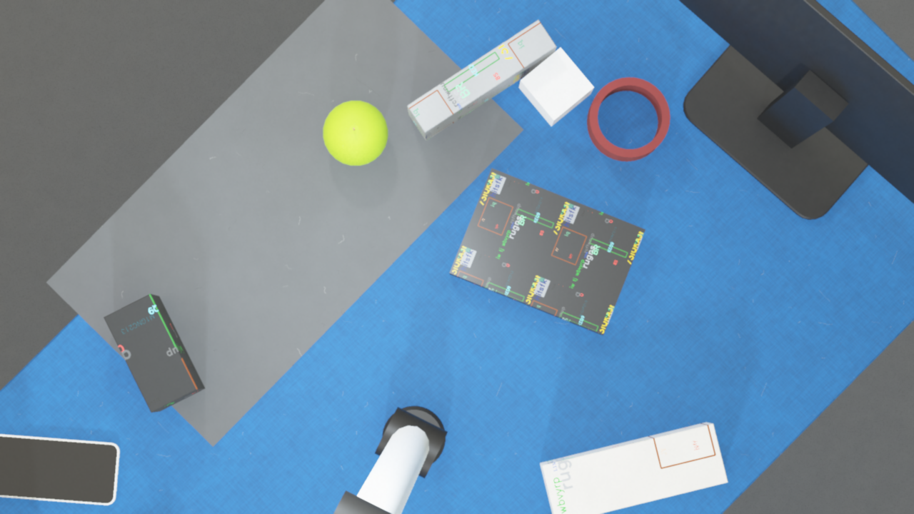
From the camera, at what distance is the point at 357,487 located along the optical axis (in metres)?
2.44

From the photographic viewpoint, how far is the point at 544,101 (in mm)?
2400

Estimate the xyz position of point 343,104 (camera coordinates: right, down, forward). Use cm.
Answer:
(-13.4, -17.9, 240.8)

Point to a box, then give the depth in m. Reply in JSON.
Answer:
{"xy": [481, 80], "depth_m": 2.373}

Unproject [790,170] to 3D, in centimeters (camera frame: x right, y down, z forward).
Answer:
(39.9, -10.3, 244.8)

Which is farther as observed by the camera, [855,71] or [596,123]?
[596,123]

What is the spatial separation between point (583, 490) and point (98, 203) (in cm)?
126.7

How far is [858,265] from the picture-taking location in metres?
2.45

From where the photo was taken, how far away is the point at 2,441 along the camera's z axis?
2.43m

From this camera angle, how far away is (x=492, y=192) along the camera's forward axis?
7.957 feet

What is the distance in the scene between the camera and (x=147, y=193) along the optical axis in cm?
245.3

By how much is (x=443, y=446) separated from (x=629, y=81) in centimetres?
48.2

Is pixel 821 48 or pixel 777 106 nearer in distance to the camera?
pixel 821 48

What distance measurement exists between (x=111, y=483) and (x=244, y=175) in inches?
15.69

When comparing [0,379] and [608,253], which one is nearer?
[608,253]

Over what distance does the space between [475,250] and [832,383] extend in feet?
1.49

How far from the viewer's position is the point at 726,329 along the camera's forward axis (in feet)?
8.03

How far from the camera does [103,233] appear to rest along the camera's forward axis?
2.45 m
